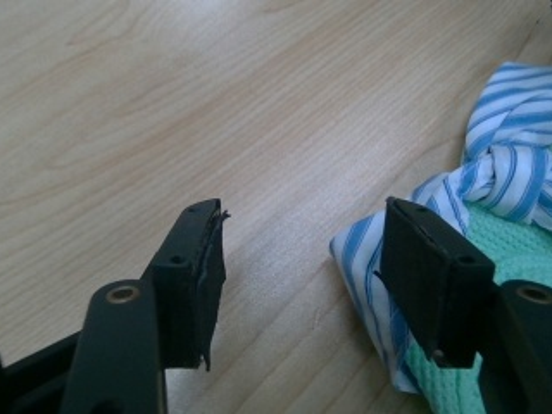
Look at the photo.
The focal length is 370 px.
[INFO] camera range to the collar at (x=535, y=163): 12.9 cm
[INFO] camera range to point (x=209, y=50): 16.3 cm
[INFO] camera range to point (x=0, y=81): 15.3 cm
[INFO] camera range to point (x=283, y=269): 13.0 cm
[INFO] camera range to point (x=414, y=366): 10.6 cm
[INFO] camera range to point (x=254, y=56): 16.2 cm
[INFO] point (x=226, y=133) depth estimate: 14.8 cm
